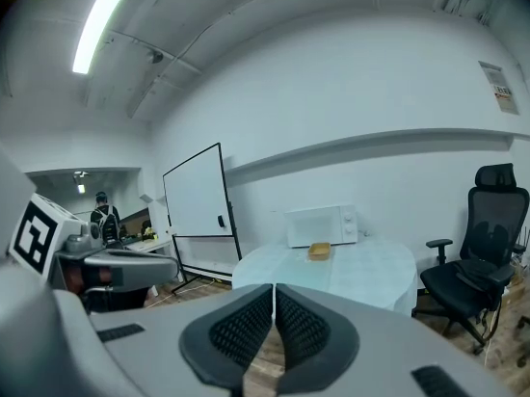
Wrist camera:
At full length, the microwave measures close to 45.1 cm.
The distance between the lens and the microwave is 87.9 cm.
